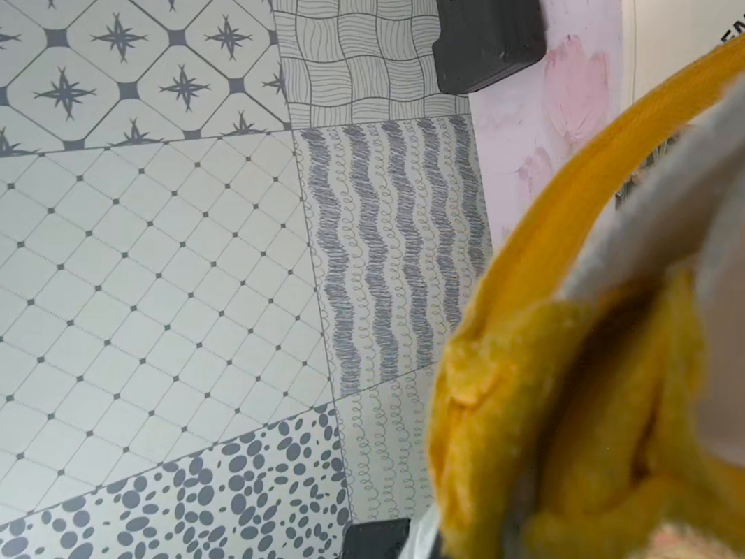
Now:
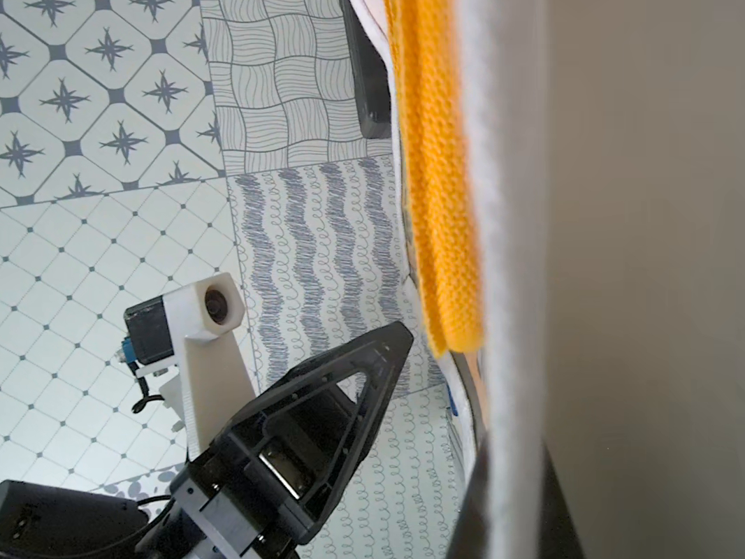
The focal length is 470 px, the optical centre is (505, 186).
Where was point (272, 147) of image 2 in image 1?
[337, 103]
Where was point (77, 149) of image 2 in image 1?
[133, 92]
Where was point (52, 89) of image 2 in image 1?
[105, 25]
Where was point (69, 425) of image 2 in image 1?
[124, 397]
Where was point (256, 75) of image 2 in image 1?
[321, 28]
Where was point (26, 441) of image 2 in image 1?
[74, 419]
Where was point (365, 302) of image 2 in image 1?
[425, 261]
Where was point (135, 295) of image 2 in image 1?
[197, 252]
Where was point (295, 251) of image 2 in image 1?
[360, 208]
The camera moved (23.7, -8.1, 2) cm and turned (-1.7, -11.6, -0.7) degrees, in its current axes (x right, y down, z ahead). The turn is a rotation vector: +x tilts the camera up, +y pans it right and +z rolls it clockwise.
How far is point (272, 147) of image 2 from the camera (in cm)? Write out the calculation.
Match in image 1: (337, 103)
Lens distortion: small
Without the rotation = (337, 103) rotated by (1.7, 11.6, 0.7) degrees = (439, 92)
Shift in x = 439 - 272 = 167 px
Pixels from centre = 439 - 505 = -66 px
Depth = (focal length * move right - pixels from centre * move ahead) / shift = (470 * 23.7 - (-66) * 2) / 167 = (11139 - (-132)) / 167 = 11271 / 167 = 67.5 cm
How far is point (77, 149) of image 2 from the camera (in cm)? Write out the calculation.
Match in image 1: (133, 92)
Lens distortion: small
Without the rotation = (133, 92) rotated by (1.7, 11.6, 0.7) degrees = (267, 86)
Shift in x = 267 - 77 = 190 px
Pixels from centre = 267 - 505 = -238 px
Depth = (focal length * move right - pixels from centre * move ahead) / shift = (470 * 23.7 - (-238) * 2) / 190 = (11139 - (-476)) / 190 = 11615 / 190 = 61.1 cm
